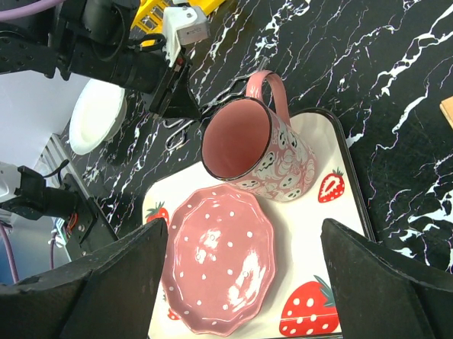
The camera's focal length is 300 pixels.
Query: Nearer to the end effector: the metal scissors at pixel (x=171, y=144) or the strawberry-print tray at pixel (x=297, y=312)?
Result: the strawberry-print tray
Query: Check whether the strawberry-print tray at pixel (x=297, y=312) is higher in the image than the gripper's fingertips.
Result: no
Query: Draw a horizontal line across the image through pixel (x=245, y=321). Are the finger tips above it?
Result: yes
